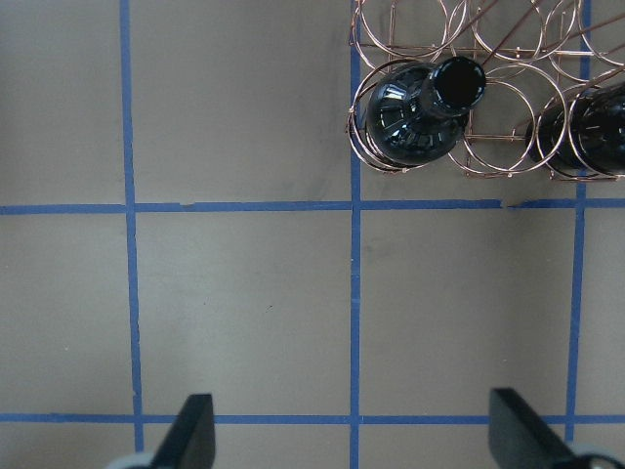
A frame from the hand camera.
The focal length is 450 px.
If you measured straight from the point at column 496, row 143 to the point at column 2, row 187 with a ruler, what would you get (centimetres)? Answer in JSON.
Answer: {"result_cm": 53.8}
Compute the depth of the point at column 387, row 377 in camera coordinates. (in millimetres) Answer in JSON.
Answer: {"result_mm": 501}
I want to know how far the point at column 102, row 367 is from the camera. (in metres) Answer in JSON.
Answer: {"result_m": 0.508}
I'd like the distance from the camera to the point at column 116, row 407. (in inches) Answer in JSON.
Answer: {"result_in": 20.1}
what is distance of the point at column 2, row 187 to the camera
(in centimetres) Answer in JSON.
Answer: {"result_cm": 49.3}
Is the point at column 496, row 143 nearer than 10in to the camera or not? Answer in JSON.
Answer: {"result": false}
